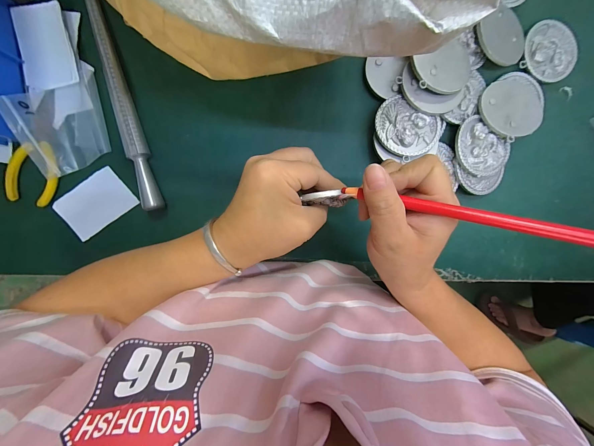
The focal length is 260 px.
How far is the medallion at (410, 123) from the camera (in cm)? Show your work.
Endpoints: (374, 125), (441, 126)
Physical size ~ 7.7 cm
Size in pixels = sqrt((441 - 374)**2 + (126 - 125)**2) = 67 px
Distance = focal length * physical size / size in pixels = 260 * 7.7 / 67 = 29.9 cm
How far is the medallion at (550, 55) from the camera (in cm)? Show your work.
Endpoints: (550, 19), (550, 83)
Physical size ~ 8.0 cm
Size in pixels = 83 - 19 = 64 px
Distance = focal length * physical size / size in pixels = 260 * 8.0 / 64 = 32.5 cm
